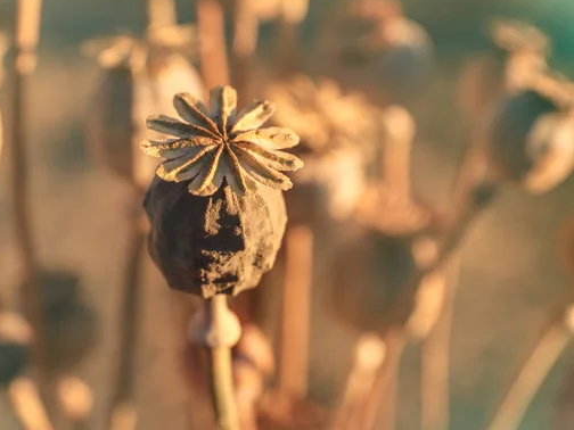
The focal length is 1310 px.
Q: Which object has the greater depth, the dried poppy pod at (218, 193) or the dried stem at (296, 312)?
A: dried stem
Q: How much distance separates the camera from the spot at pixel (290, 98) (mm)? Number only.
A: 444
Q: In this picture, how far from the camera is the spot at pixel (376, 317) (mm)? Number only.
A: 448
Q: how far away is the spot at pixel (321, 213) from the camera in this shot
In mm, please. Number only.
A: 432
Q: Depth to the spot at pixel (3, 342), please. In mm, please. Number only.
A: 424
